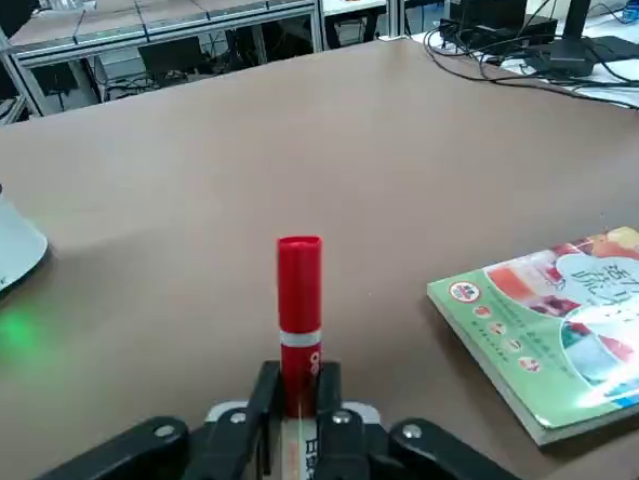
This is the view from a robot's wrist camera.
how far away is the spot at (x=44, y=175) from the camera in this shot 75 cm
Distance of the spot at (x=501, y=94) from the lens? 82 cm
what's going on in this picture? a black gripper is holding an upright marker over a brownish table, with a book to the right and tangled cables and other equipment in the background.
Quick one: depth of the spot at (x=589, y=39)? 100 cm
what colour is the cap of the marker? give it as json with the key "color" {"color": "red"}
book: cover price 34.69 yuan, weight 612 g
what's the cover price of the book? the book's cover price is 34.69 yuan.
Relative to the camera, is the spot at (x=423, y=72) farther off than the whiteboard marker near (x=298, y=297)? Yes
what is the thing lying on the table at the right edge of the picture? it's a thick book with a colourful cover.
